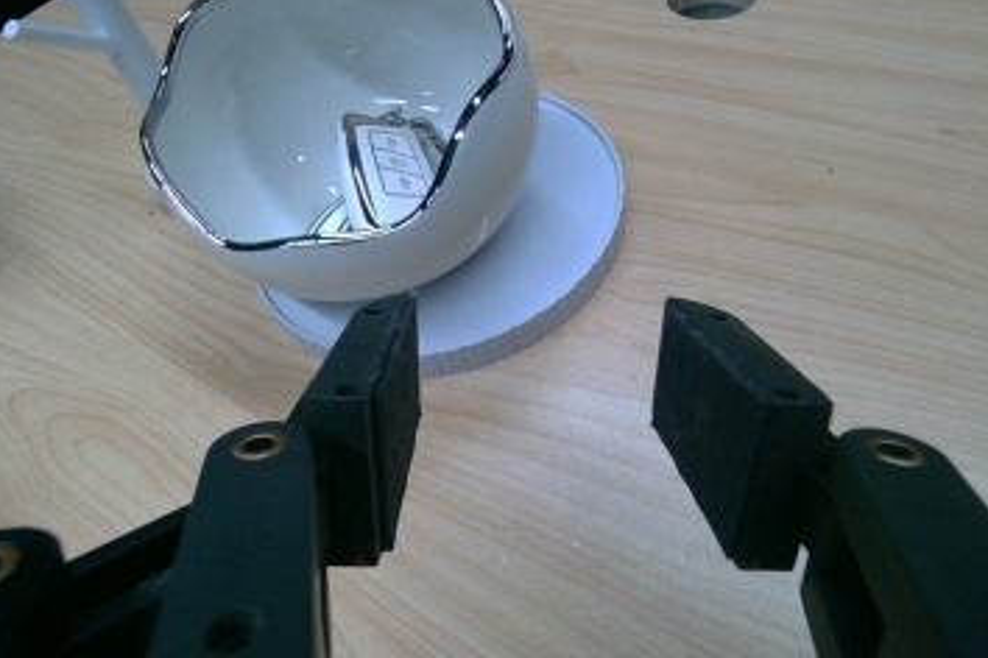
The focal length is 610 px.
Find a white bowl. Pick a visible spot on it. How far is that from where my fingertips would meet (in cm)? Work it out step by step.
Where the fingertips would meet: at (538, 358), depth ≈ 11.2 cm
White bowl: at (341, 157), depth ≈ 22.6 cm
Forward = object depth − fingertip depth = 22.6 − 11.2 = 11.4 cm
Right of the fingertips ≈ -6.4 cm
Down from the fingertips ≈ -6.8 cm
Straight-line distance = √(forward² + right² + down²) = √(11.4² + (-6.4)² + (-6.8)²) = 14.7 cm
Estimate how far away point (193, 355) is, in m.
0.260
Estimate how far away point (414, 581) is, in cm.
18.9
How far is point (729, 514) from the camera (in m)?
0.082
